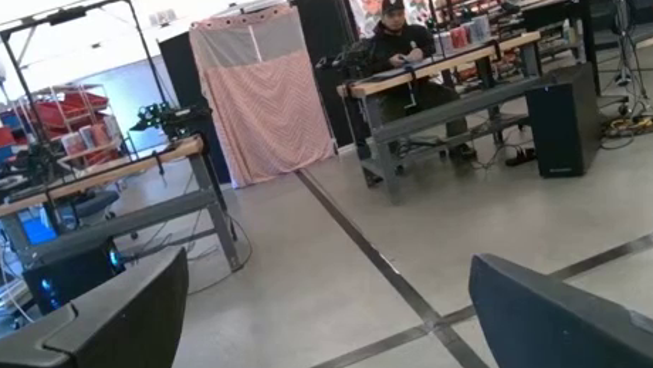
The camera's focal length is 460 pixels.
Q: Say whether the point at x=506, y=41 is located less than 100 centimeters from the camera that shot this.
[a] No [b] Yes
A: a
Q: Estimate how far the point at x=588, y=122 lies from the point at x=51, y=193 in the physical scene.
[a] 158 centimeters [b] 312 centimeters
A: b
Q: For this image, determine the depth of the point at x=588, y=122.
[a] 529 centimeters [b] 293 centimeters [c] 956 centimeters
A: b
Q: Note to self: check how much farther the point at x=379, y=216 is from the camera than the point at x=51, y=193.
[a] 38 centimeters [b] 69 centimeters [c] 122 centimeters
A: b
